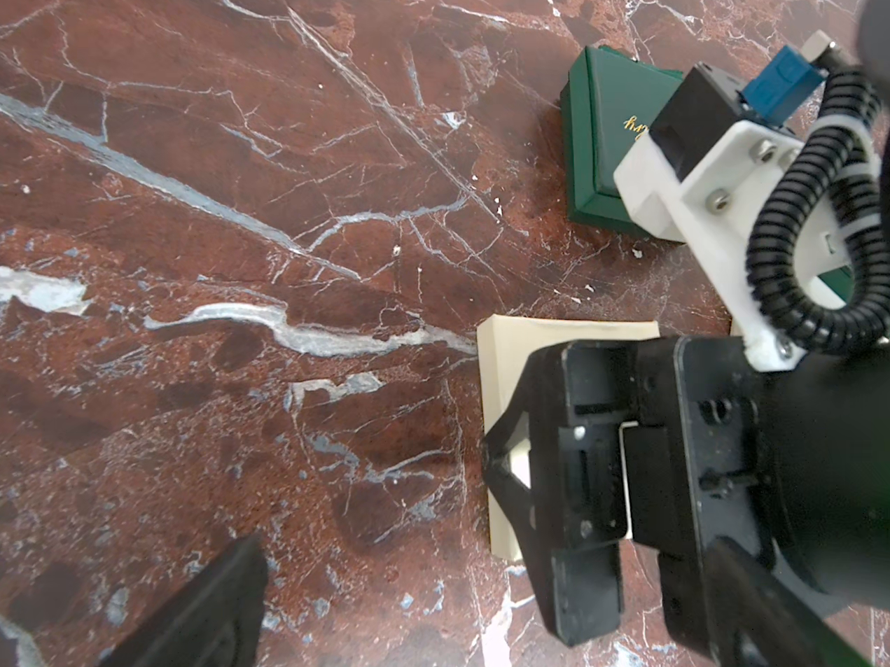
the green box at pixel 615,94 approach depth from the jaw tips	8.1 inches
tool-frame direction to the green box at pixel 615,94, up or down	up
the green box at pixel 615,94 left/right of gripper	right
